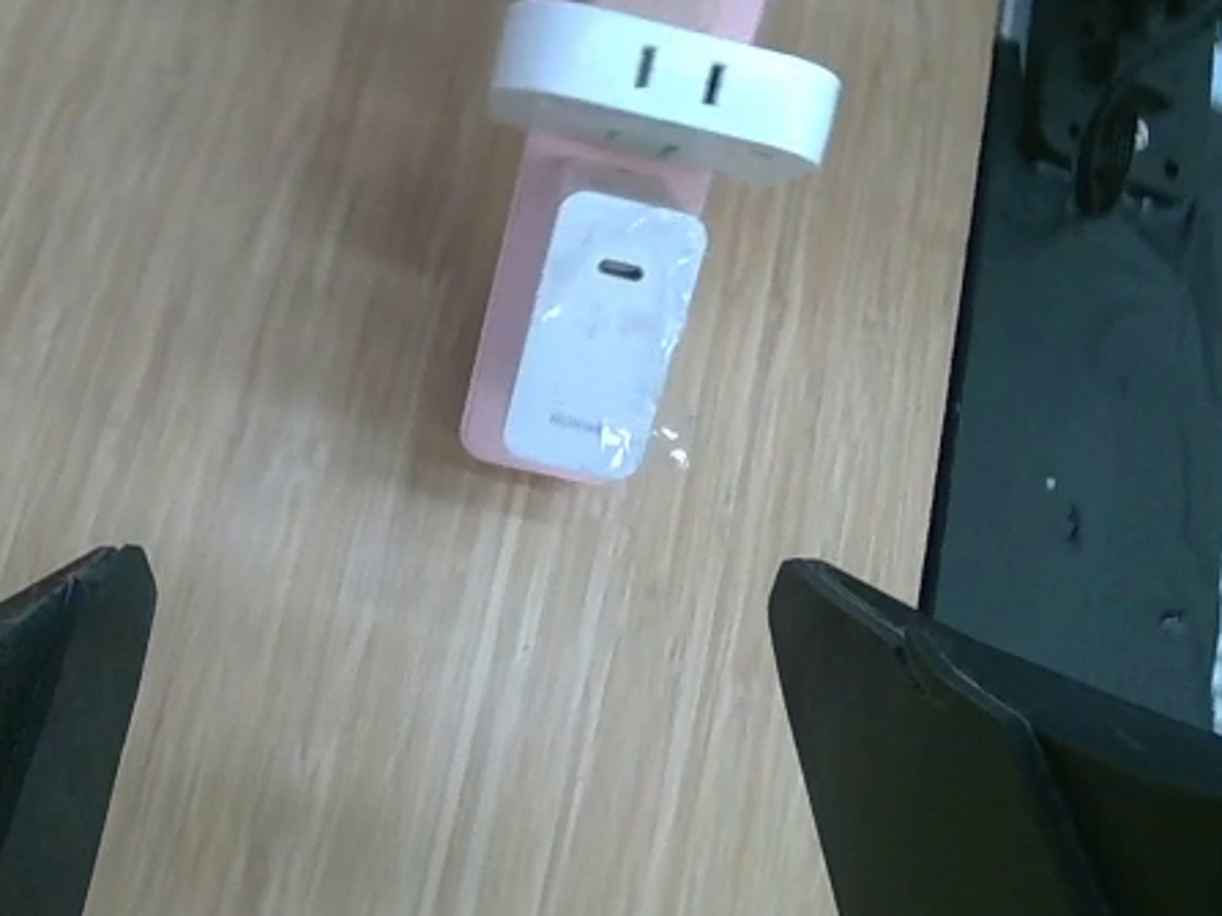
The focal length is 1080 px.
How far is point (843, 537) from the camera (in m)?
0.324
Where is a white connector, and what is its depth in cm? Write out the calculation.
Location: (600, 77)
Edge pixels: (501, 52), (830, 135)
Span in the image = √((830 − 501)² + (135 − 52)²) = 339 px
Real span ≈ 6.1 cm
Depth = focal length × real span / span in the image = 1080 × 6.1 / 339 = 19.4 cm
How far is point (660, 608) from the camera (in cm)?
30.4
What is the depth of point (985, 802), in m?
0.091
